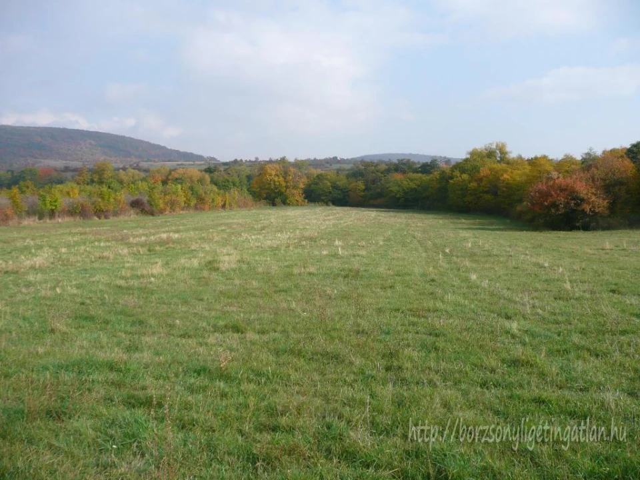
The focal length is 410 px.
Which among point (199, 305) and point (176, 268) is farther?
point (176, 268)

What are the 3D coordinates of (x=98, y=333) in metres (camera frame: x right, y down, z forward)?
(-4.21, 1.78, 7.79)

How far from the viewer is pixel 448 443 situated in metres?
4.00

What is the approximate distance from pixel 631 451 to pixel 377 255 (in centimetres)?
1557

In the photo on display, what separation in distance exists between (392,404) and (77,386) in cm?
398

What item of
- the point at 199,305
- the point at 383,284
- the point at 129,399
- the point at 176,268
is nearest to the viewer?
the point at 129,399

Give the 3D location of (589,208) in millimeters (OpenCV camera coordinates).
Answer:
(23555, -2766, 35844)

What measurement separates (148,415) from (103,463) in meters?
0.85

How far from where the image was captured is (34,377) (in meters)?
5.45

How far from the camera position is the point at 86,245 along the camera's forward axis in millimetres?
24781

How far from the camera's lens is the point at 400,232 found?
33812 mm

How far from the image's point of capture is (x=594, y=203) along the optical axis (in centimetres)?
3600

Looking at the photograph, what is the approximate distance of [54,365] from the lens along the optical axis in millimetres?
6016

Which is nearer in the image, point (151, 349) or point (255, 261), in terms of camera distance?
point (151, 349)

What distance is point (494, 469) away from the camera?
364cm

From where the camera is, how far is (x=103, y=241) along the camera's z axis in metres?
27.3

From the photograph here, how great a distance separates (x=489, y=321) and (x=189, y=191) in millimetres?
71832

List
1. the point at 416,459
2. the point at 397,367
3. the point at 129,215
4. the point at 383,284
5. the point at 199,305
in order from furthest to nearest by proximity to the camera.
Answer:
the point at 129,215 > the point at 383,284 > the point at 199,305 > the point at 397,367 > the point at 416,459

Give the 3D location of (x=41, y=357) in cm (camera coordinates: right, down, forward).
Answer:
(-432, 181, 636)

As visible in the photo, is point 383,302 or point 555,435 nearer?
point 555,435

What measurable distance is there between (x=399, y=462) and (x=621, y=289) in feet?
34.6

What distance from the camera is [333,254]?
1959cm

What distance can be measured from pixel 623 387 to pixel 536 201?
3774 cm
